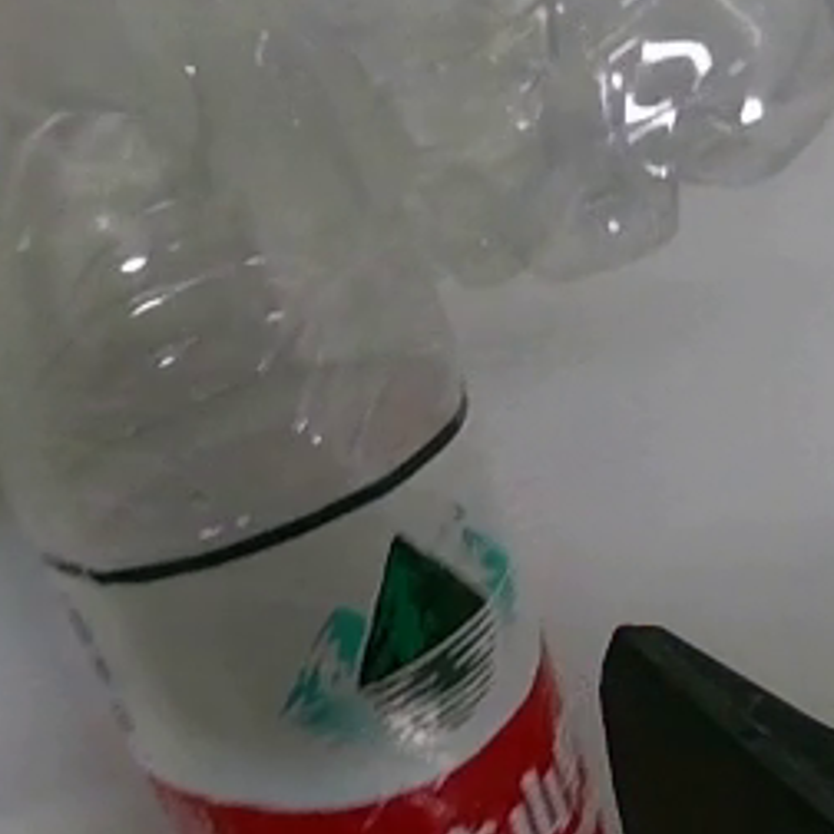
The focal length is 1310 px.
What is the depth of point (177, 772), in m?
0.17
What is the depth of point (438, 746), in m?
0.16
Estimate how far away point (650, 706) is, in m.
0.13
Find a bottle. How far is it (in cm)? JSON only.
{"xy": [216, 382], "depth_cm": 15.3}
